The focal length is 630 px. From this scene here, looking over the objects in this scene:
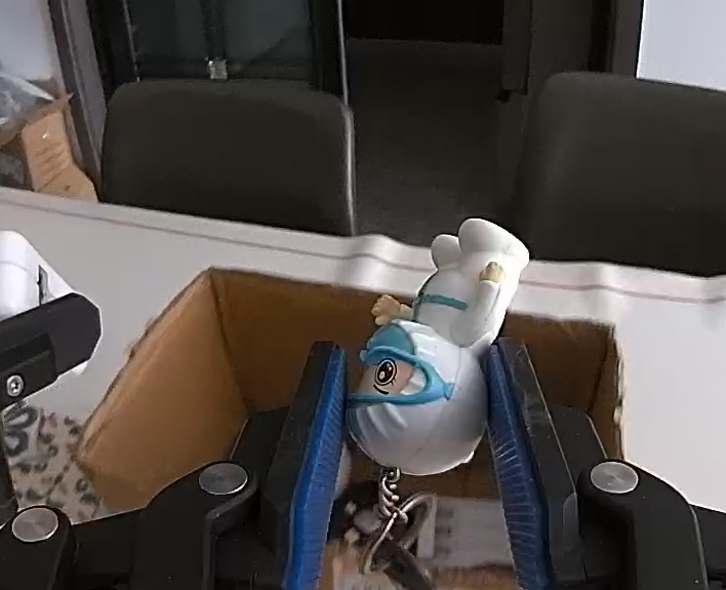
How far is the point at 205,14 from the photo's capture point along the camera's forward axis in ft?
5.116

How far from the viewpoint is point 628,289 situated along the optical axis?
1.804 feet

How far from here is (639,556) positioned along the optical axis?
64 millimetres

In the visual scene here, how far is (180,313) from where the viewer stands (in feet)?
1.125

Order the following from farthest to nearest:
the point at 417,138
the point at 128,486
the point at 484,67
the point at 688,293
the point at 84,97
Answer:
the point at 484,67 → the point at 417,138 → the point at 84,97 → the point at 688,293 → the point at 128,486

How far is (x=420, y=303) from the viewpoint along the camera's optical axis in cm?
12.5

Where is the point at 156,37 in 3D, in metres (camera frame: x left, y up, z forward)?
(0.611, 0.719, 1.649)

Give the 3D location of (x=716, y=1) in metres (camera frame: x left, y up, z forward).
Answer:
(-0.731, 0.588, 1.055)

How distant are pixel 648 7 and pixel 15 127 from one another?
1690mm

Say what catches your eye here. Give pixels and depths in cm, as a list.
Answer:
- box (180, 394): 35.4 cm

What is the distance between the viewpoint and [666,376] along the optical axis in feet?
1.531

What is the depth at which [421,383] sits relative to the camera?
0.371 feet

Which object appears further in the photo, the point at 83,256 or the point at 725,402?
the point at 83,256

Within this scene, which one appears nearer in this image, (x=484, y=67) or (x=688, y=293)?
(x=688, y=293)

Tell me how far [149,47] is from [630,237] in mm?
1503

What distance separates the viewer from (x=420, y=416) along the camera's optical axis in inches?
4.38

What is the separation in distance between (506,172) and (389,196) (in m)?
0.452
